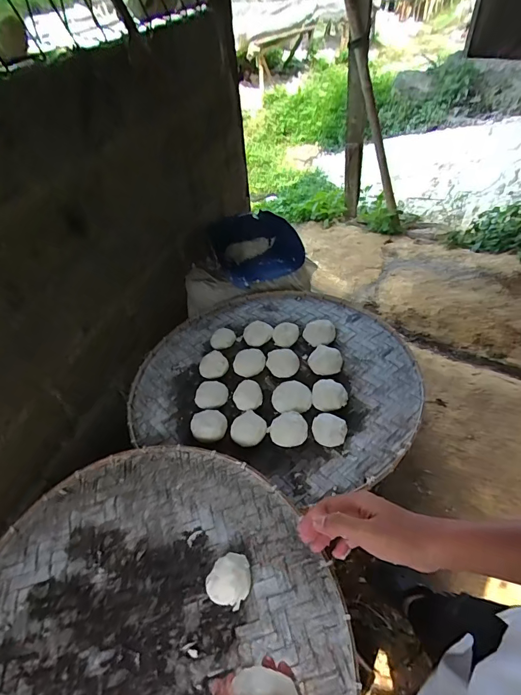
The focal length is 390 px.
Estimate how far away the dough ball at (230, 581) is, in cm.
66.3
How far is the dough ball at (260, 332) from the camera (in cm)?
110.2
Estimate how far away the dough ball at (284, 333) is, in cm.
108.5
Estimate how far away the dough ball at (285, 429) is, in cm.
87.9
